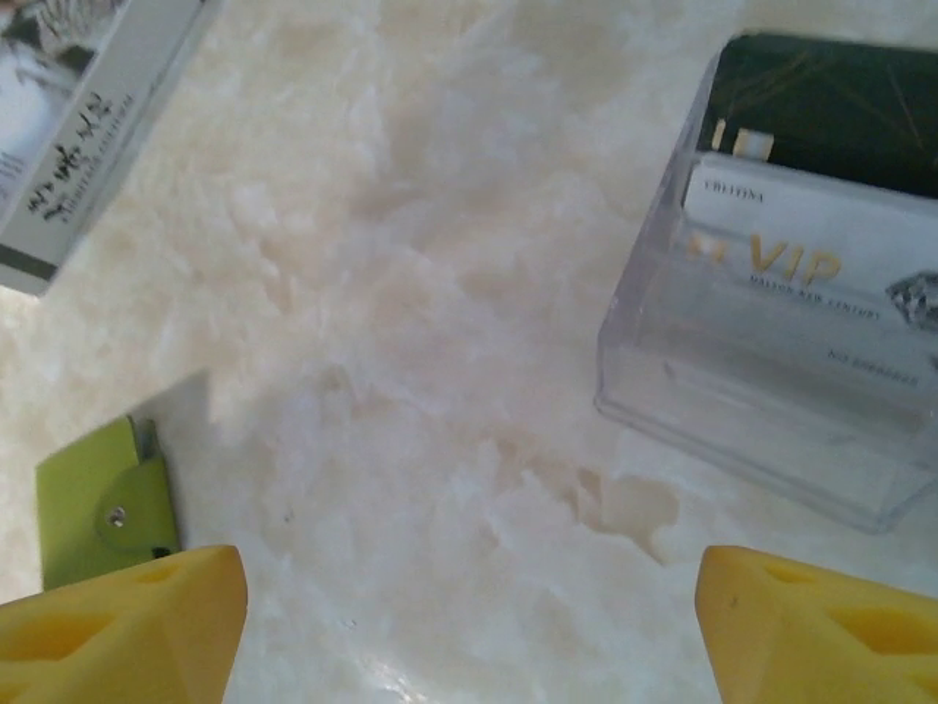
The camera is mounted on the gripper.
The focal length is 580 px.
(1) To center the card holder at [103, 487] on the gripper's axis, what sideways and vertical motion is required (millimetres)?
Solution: 189 mm to the left / 116 mm down.
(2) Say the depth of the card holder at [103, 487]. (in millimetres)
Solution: 294 mm.
